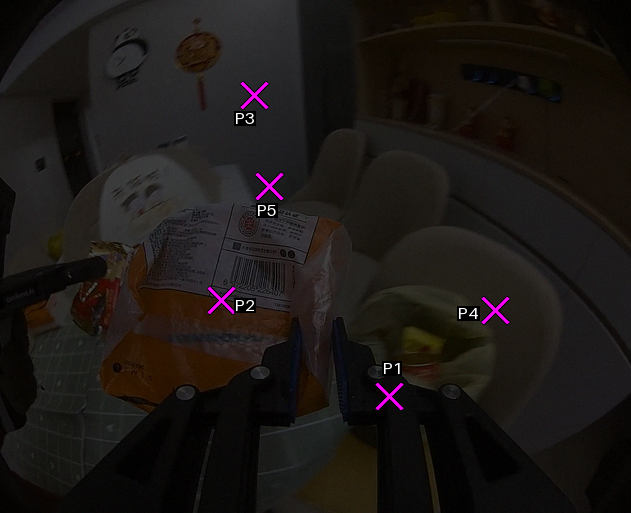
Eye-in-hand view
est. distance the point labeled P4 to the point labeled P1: 0.37 m
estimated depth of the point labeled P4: 0.31 m
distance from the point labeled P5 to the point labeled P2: 2.18 m
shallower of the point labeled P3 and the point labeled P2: the point labeled P2
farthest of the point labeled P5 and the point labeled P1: the point labeled P5
